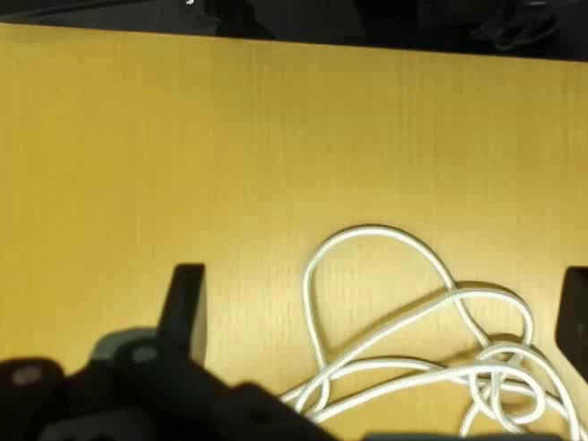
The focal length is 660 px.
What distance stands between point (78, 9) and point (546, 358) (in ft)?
1.38

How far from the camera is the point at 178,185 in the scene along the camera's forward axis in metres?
0.50

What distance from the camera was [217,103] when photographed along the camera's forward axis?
486 mm

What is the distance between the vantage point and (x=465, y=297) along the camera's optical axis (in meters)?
0.46

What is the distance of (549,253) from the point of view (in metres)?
0.45

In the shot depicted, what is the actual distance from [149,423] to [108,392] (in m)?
0.01

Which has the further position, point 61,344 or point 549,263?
point 61,344

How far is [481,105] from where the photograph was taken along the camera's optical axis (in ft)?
1.47

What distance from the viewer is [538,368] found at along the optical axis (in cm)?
46.1

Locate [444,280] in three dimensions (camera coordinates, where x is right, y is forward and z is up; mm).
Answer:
(103, 464, -41)

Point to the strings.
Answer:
(454, 289)

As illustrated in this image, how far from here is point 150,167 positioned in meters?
0.50

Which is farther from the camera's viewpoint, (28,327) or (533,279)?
(28,327)

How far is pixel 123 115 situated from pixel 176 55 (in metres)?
0.06

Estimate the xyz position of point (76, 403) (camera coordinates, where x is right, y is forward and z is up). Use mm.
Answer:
(-36, 109, -30)

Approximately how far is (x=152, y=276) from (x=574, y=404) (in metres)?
0.32

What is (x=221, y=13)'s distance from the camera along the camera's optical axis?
19.04 inches
